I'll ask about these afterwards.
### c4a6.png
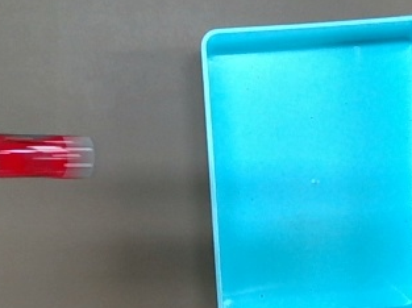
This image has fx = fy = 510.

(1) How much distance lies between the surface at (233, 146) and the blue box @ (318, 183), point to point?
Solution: 0.100 meters.
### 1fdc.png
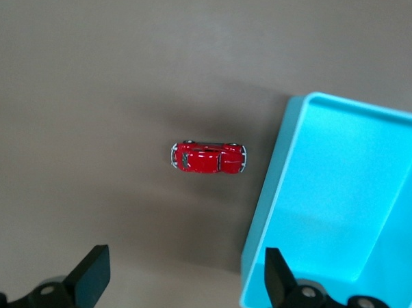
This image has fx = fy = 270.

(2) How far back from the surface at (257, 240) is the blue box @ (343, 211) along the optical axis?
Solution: 0.071 meters.
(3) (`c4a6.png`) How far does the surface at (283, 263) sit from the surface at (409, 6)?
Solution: 0.303 meters.
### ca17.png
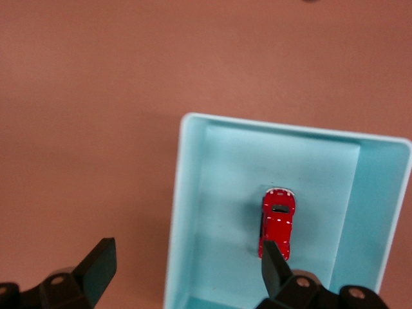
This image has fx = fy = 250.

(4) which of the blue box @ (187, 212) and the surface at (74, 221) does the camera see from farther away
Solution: The surface at (74, 221).
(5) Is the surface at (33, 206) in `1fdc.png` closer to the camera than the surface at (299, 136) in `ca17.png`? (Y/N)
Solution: N.
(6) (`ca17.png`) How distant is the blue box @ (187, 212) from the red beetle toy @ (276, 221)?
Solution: 0.126 meters.
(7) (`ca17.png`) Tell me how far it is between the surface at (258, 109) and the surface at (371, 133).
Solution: 0.159 meters.
